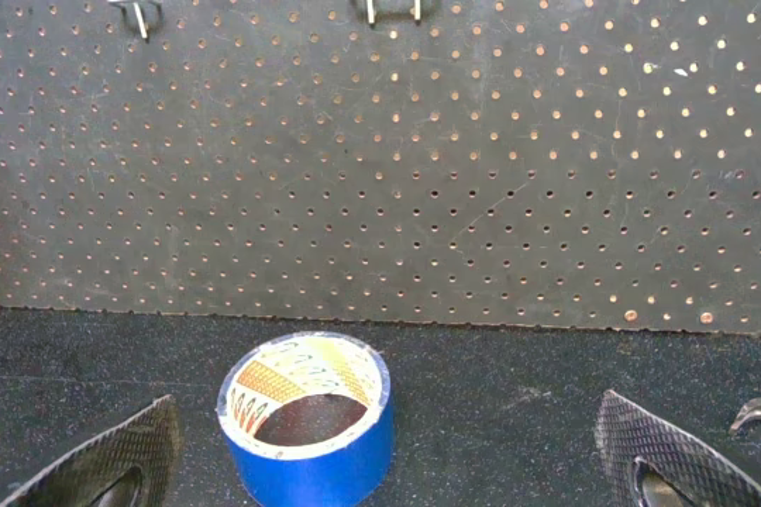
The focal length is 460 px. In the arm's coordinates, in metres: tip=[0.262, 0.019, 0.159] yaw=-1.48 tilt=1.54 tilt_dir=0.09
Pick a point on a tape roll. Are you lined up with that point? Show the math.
Tape roll: pixel (309, 421)
Spot straight below the gripper: below the picture
Offset right in the picture ≈ -0.060 m
Offset up in the picture ≈ 0.127 m
Picture right, in the arm's axes = (cos(yaw), sin(yaw)) = (cos(-1.48), sin(-1.48)) = (0.091, -0.996)
Picture up, in the arm's axes = (-sin(yaw), cos(yaw)) = (0.996, 0.091)
Move = offset right · picture right + offset up · picture up = -0.060 · (0.091, -0.996) + 0.127 · (0.996, 0.091) = (0.121, 0.071) m
Goal = tip + move = (0.262, 0.019) + (0.121, 0.071) = (0.383, 0.090) m
Length of the move = √(0.121² + 0.071²) = 0.140 m
Lined up (within 0.02 m)? 0.140 ≥ 0.02, so no
